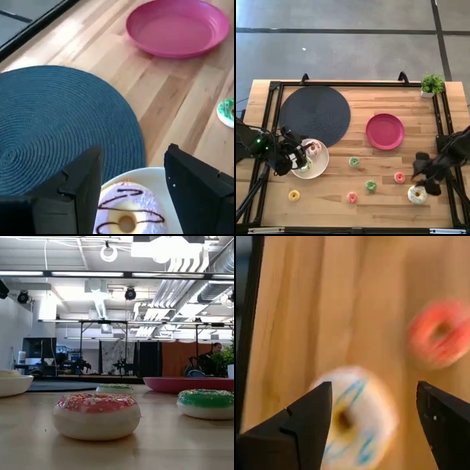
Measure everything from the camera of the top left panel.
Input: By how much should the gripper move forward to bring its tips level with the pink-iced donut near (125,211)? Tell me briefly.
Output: Roughly 84 mm ahead of the tips.
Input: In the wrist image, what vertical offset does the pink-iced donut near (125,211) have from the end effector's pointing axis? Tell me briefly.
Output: Jog 116 mm down.
